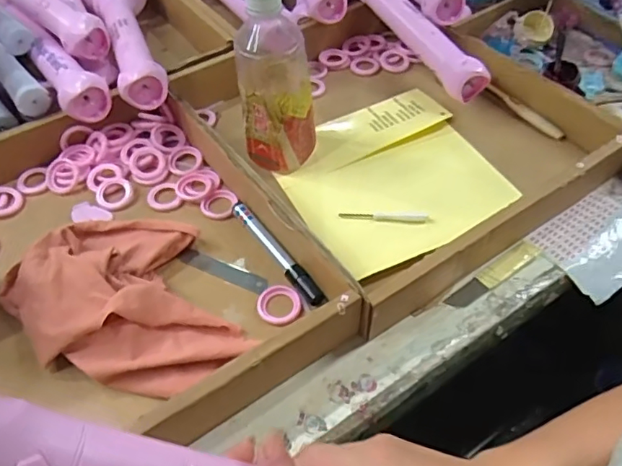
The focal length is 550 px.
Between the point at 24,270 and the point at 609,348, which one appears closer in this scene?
the point at 24,270

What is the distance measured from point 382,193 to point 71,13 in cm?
40.3

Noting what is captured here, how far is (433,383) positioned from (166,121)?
0.393 meters

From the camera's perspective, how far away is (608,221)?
1.741ft

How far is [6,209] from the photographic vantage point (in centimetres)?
55.1

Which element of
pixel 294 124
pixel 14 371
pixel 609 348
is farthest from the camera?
pixel 609 348

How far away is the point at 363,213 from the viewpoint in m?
0.537

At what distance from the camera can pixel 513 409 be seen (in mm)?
1032

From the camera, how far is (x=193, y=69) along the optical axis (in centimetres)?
61.7

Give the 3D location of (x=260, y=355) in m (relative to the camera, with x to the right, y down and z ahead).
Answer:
(-0.036, 0.088, 0.389)

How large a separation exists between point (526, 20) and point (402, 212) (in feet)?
1.225

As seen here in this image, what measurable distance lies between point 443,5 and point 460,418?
742 mm

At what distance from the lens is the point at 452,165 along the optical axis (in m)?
0.580

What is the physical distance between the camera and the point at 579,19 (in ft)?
2.407

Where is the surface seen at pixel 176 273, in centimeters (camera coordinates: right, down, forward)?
(-12.2, 3.7, 49.6)

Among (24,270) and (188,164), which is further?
(188,164)

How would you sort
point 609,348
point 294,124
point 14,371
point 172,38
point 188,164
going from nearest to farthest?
point 14,371, point 294,124, point 188,164, point 172,38, point 609,348

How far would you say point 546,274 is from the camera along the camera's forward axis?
0.495 meters

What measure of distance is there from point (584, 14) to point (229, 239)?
1.856 ft

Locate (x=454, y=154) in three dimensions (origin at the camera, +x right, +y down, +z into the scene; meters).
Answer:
(0.155, -0.085, 0.591)

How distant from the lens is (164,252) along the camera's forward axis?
0.498 meters

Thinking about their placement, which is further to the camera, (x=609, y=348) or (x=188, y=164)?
(x=609, y=348)

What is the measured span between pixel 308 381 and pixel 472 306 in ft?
0.523
